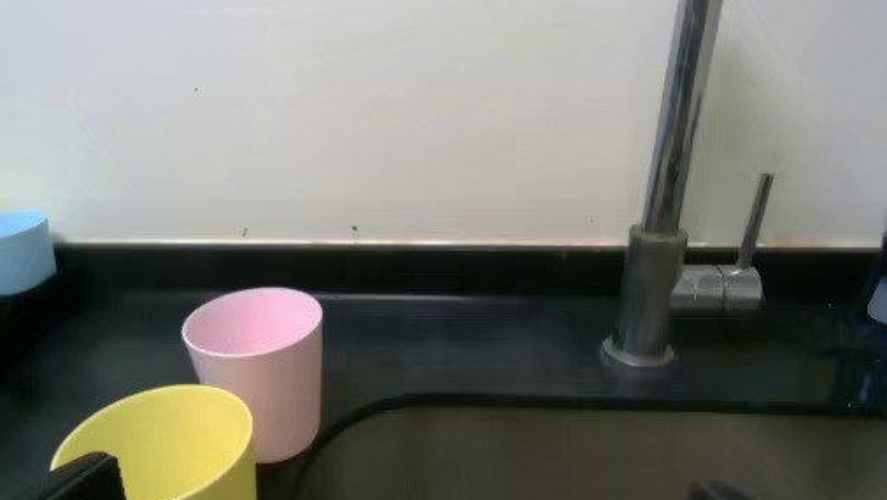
Robot, how far forward along the gripper's axis is the pink cup at (258, 369) from your fingertips? -> The axial distance from the jaws to the pink cup at (258, 369) is 16.8 cm.
How far is the yellow cup at (167, 483) from me, looking through this camera? -> In this image, the depth of the yellow cup at (167, 483) is roughly 26.4 cm.
What's the horizontal offset of the pink cup at (258, 369) from the tool tip in this view? -> Taken left-right from the claw, the pink cup at (258, 369) is located 7.7 cm to the left.
40 cm forward along the gripper axis — would that still leave it short of the faucet? -> No.
Which way to the faucet from the tool tip, left or right? -> To reach the faucet, the hand has to go right.
